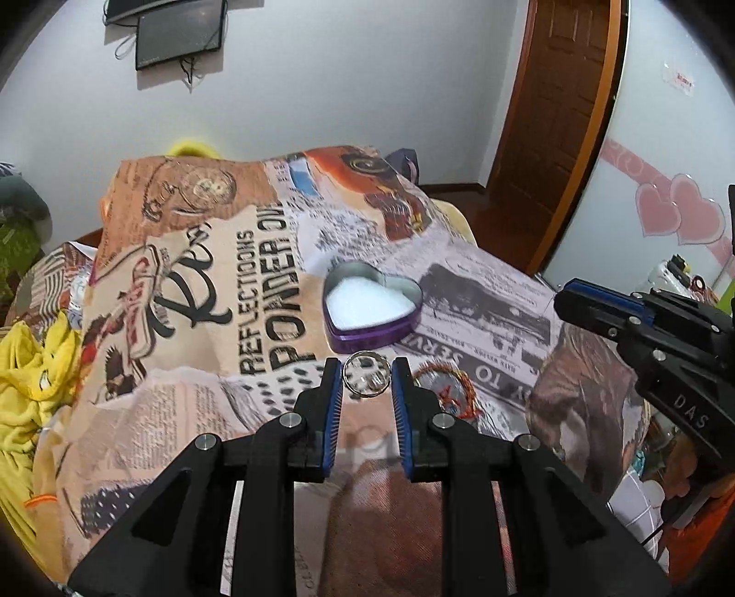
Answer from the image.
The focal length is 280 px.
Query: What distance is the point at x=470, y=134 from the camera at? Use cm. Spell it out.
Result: one hundred seventy-two centimetres
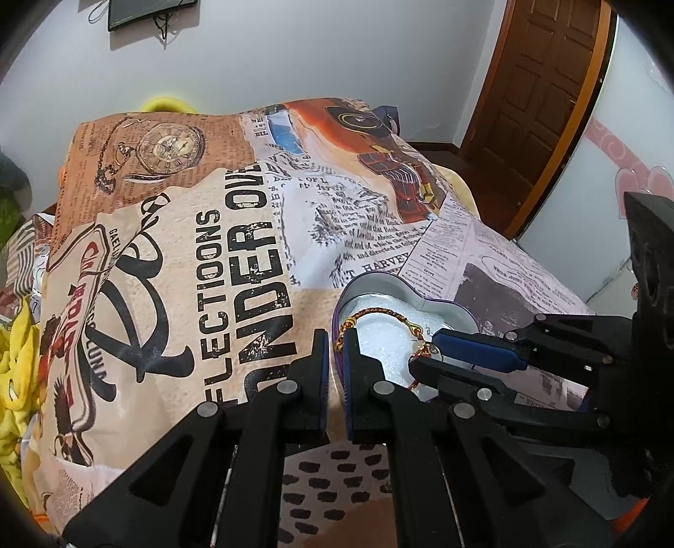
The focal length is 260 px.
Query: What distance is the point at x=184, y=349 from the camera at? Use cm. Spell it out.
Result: fifteen centimetres
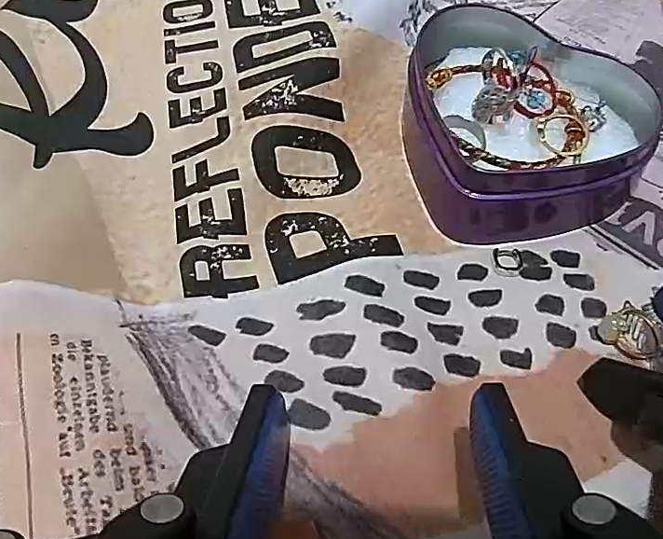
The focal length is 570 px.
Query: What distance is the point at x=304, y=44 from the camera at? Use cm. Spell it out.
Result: twenty-two centimetres
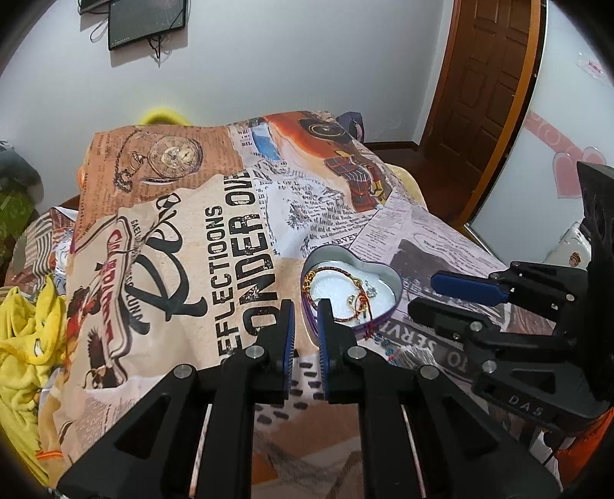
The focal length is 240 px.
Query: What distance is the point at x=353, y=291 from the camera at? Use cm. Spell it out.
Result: twenty-three centimetres
